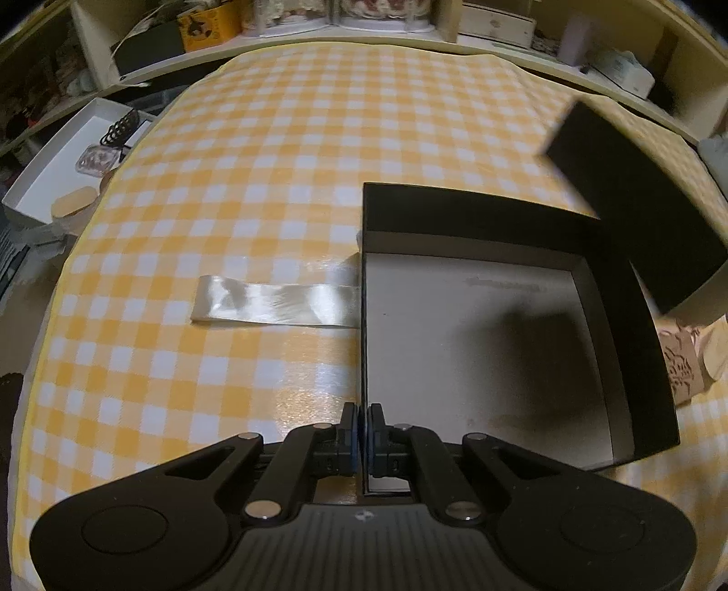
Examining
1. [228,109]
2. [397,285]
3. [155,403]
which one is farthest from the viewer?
[228,109]

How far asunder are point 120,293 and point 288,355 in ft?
0.497

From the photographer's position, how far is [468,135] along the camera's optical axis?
1.037 feet

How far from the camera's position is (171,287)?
0.224 m

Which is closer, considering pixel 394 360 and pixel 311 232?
pixel 394 360

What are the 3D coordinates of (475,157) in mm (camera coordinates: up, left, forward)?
(178, -116, 301)

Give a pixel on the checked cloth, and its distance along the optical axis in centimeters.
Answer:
(273,182), 27.0 centimeters

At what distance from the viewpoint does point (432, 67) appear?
0.380 metres

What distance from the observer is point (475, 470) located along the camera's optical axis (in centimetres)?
8.2

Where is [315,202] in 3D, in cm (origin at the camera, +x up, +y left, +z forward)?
(10.6, 3.8, 26.2)

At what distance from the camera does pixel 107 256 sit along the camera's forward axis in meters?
0.229

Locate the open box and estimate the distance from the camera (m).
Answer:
[492,345], 0.221 m

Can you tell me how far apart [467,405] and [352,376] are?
0.074m

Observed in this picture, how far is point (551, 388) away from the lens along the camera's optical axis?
0.208 metres

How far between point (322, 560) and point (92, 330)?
0.858ft

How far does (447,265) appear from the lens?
24.5cm

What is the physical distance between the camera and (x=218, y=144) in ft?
0.950

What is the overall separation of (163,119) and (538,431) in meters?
0.521

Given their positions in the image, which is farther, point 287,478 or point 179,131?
point 179,131
